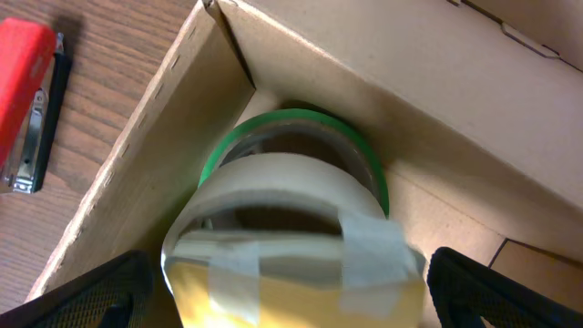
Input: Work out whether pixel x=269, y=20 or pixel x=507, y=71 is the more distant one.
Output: pixel x=507, y=71
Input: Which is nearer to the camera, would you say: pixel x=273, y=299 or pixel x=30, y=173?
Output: pixel x=273, y=299
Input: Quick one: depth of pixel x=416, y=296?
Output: 83 millimetres
